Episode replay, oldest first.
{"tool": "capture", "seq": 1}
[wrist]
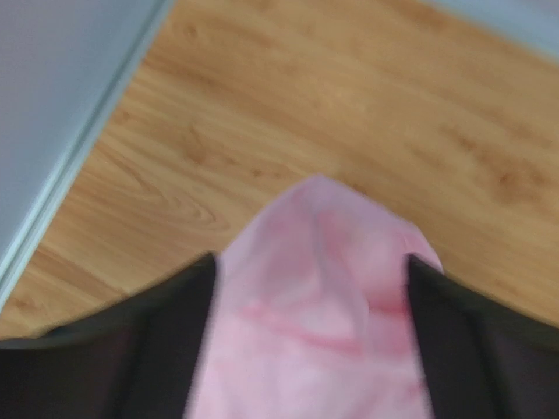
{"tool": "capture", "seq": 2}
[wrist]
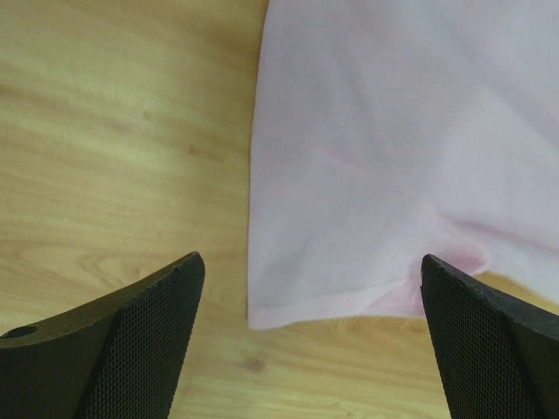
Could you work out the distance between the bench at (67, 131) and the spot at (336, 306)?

19.6 centimetres

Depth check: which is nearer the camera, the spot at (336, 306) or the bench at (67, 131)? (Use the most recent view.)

The bench at (67, 131)

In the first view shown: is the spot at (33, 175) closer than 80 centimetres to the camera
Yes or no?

Yes

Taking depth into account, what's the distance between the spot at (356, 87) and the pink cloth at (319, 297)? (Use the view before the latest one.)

23.6 centimetres

